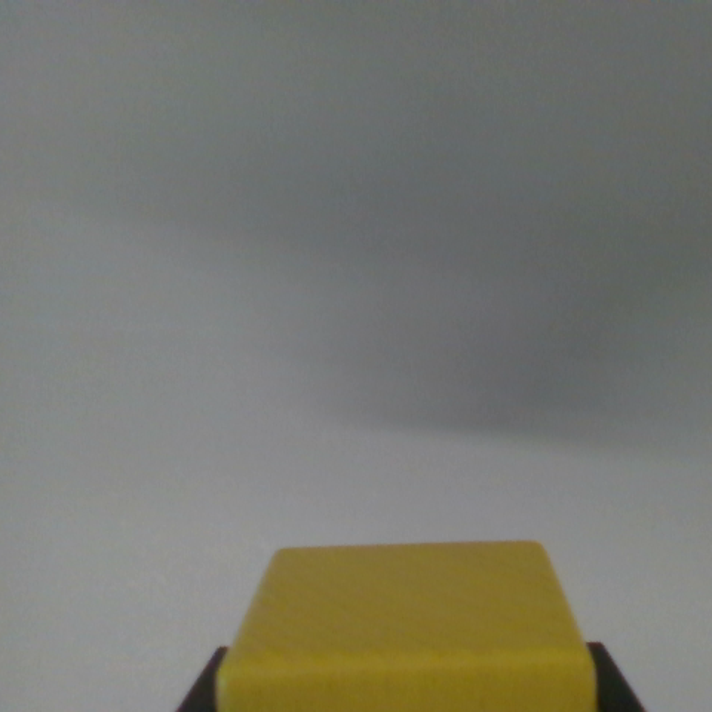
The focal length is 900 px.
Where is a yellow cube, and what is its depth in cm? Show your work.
Position in the image: (402, 626)
Edge pixels: (241, 626), (576, 626)
Size in the image = 576 − 241 = 335 px
Actual size ≈ 4.3 cm
Distance from the camera = focal length × actual size / size in the image = 900 × 4.3 / 335 = 11.6 cm
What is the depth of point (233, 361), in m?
0.239
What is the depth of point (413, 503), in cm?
24.4
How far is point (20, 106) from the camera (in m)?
0.232
